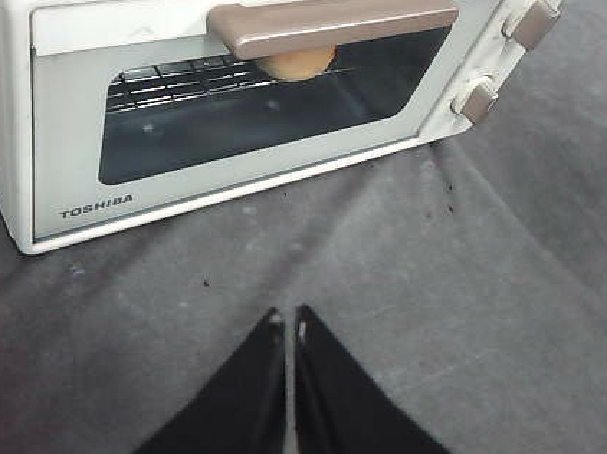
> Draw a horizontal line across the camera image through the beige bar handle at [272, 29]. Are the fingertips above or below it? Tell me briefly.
The fingertips appear below the beige bar handle at [272, 29] in the camera image.
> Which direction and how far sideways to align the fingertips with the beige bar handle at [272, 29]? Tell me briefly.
Maybe 8 mm to the left.
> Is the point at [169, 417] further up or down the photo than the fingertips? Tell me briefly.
In the photo, the point at [169, 417] appears further down.
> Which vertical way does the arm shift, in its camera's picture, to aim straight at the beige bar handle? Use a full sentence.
Shift up, then it points at the beige bar handle.
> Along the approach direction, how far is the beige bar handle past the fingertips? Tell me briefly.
Estimated 172 mm.
